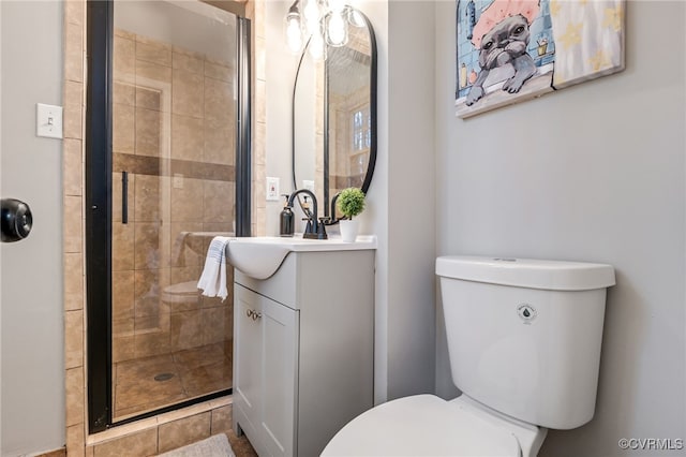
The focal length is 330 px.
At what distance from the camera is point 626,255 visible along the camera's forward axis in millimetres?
853

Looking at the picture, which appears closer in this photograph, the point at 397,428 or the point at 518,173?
the point at 397,428

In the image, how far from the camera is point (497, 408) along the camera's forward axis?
2.97 ft

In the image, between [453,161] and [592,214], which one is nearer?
[592,214]

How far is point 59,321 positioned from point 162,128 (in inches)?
36.7

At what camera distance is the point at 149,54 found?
1.54 metres

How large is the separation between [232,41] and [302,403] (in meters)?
1.71

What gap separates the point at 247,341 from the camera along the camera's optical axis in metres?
1.32

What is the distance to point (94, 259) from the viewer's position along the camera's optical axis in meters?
1.31

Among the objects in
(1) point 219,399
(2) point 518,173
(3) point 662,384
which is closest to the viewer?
(3) point 662,384

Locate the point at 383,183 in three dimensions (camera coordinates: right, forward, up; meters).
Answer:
(0.14, 1.17, 0.16)

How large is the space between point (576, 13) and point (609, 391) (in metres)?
1.03

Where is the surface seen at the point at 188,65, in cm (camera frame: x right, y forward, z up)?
(-78, 165, 82)

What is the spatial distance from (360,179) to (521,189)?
0.55 metres

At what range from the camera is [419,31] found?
1258mm

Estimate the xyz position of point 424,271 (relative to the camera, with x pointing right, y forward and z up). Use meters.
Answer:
(0.31, 1.26, -0.17)

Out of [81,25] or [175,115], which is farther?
[175,115]

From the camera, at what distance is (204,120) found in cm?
167

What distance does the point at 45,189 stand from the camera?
3.83 feet

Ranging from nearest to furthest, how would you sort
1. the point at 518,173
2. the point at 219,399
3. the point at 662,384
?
the point at 662,384 → the point at 518,173 → the point at 219,399

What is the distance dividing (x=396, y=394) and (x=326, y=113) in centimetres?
122

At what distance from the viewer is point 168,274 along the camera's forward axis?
63.9 inches

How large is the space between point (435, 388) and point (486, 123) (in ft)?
3.37
